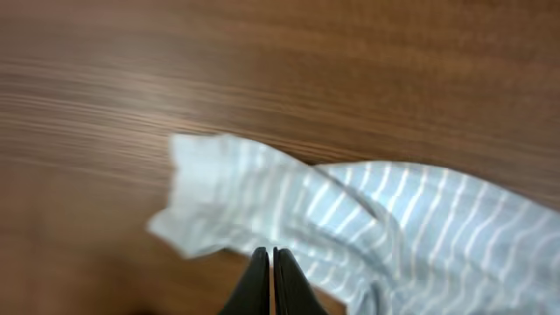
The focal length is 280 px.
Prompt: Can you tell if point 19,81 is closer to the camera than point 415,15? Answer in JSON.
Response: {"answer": false}

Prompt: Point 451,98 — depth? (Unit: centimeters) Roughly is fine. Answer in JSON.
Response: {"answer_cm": 16}

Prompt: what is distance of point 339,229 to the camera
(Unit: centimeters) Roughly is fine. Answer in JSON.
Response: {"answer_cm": 16}

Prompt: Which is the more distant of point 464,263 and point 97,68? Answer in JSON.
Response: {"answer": "point 97,68"}

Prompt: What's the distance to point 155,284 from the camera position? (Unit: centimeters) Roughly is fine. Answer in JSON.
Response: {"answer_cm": 18}

